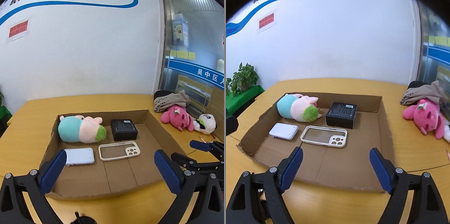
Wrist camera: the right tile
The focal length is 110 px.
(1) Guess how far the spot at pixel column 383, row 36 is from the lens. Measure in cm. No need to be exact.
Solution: around 64 centimetres
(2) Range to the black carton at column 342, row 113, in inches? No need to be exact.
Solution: around 15 inches
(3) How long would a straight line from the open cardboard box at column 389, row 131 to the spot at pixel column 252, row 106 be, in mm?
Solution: around 803 millimetres
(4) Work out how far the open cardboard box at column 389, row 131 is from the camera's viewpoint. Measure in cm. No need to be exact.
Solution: around 26 centimetres
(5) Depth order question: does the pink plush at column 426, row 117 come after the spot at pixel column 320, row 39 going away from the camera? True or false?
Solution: false
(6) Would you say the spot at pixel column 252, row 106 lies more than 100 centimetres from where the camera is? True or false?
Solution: false
